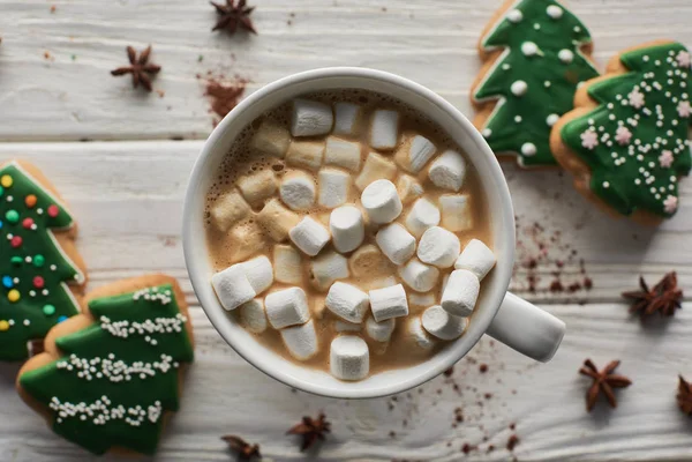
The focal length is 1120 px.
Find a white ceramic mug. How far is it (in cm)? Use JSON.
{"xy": [501, 216], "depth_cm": 33.8}
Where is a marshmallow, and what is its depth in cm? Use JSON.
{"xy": [460, 292], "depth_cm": 32.5}
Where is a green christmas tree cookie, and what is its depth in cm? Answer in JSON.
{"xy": [114, 367], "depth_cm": 39.9}
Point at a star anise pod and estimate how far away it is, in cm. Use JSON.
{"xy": [656, 297], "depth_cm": 40.9}
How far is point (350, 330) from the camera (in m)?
0.34
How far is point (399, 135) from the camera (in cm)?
34.5
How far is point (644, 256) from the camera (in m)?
0.41
